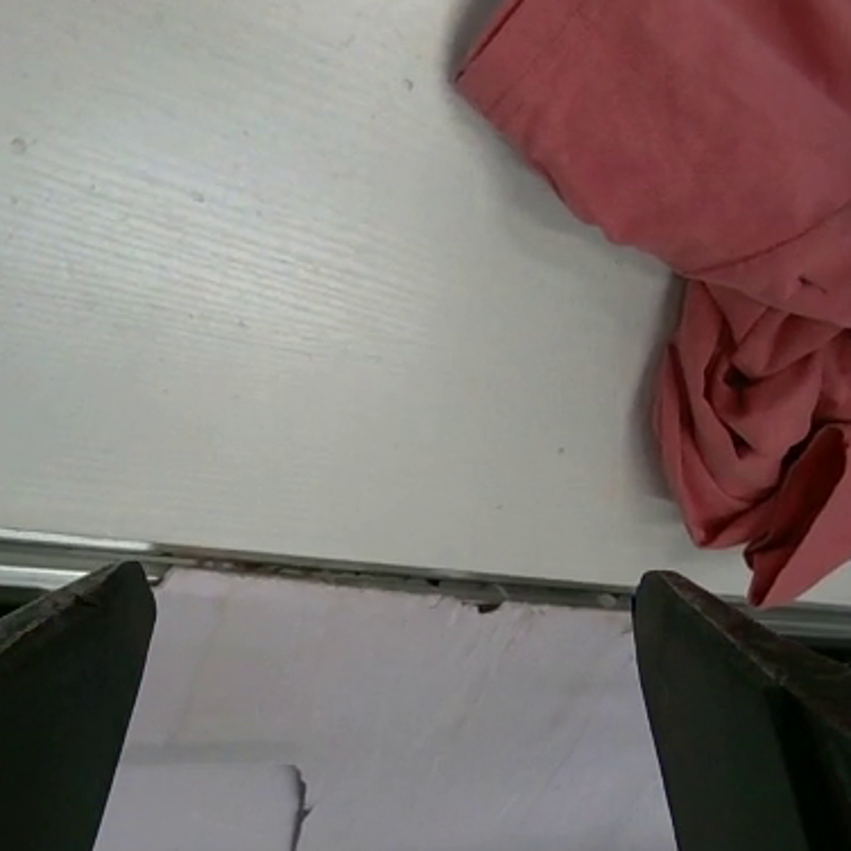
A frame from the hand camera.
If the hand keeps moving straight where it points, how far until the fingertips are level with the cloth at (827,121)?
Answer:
213 millimeters
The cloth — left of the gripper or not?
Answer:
No
